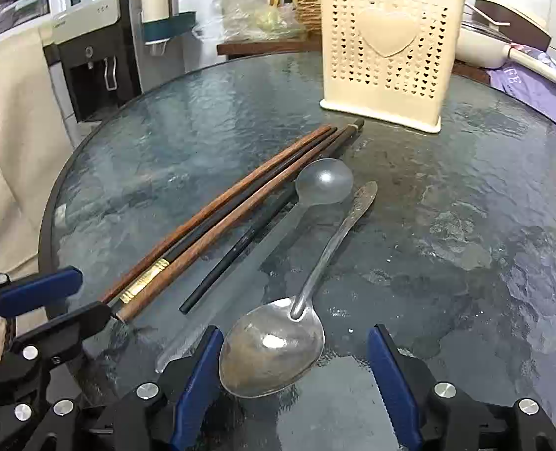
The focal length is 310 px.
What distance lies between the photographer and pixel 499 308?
0.13 m

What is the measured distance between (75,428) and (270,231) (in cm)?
14.2

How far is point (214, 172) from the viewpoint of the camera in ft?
0.76

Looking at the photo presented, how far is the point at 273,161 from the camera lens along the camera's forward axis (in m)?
0.23

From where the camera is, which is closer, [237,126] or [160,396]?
[160,396]

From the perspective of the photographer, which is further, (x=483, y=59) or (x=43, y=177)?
(x=43, y=177)

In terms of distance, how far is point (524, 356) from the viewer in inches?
4.12

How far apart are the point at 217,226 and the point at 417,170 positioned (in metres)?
0.16

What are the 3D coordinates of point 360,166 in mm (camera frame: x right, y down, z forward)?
(64, -47, 230)

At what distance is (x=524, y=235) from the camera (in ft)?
0.55

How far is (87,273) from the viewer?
162mm

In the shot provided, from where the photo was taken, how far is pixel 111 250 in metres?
0.18

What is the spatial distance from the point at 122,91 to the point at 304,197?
2.774 ft

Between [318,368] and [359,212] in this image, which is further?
[359,212]

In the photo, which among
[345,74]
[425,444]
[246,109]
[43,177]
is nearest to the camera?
[425,444]

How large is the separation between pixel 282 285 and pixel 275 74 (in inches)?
16.12

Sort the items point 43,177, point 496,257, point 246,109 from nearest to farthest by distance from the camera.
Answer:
point 496,257 < point 246,109 < point 43,177

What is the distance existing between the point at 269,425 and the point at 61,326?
9.8 cm

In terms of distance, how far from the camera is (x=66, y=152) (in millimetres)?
866

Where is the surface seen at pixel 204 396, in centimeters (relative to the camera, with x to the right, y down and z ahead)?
(-2.4, 5.4, 8.4)

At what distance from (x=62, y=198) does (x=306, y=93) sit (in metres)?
0.31

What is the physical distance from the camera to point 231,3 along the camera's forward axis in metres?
0.76

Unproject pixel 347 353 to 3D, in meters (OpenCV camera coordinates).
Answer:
(0.030, 0.055, 0.121)
